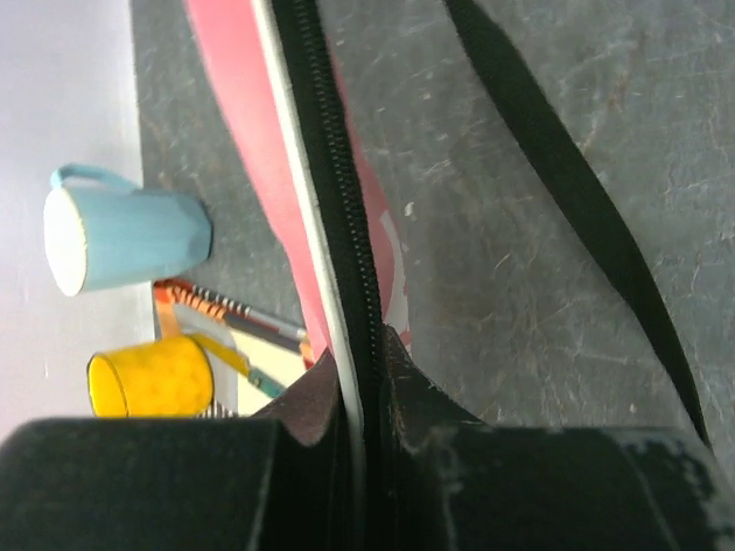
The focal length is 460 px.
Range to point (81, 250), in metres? 0.330 m
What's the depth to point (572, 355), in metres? 0.225 m
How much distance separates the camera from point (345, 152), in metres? 0.103 m
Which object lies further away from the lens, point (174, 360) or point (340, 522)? point (174, 360)
